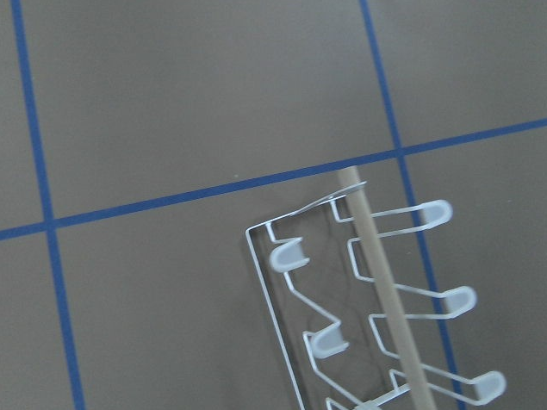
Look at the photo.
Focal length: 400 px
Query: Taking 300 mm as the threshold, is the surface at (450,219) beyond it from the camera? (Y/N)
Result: Y
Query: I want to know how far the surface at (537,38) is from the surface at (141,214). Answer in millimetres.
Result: The distance is about 564 mm.
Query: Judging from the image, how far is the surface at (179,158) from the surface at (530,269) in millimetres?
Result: About 447 mm apart.
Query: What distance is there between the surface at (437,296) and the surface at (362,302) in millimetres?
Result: Around 93 mm, point to point.
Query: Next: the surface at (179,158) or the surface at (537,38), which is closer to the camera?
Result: The surface at (179,158) is in front.
